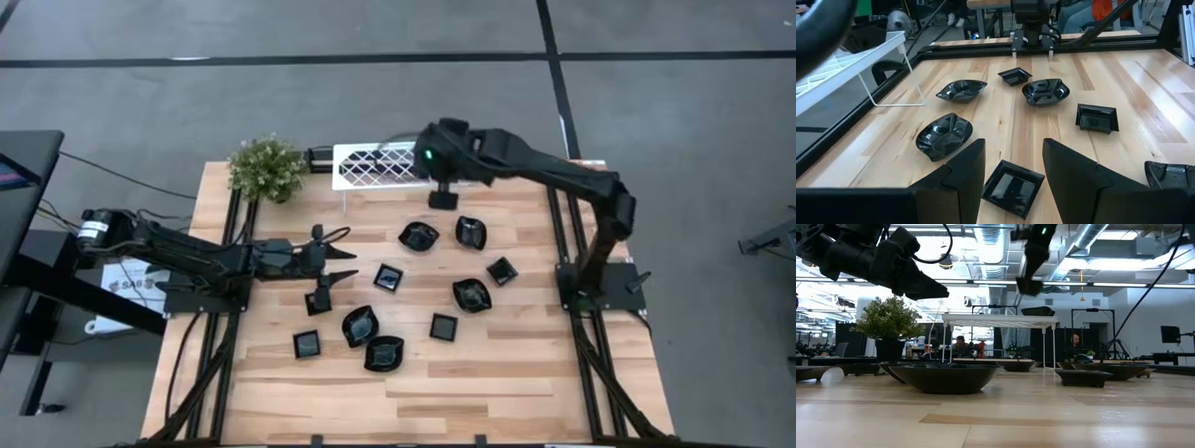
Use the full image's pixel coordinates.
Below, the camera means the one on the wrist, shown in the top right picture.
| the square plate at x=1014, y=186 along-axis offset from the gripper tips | 0.110 metres |
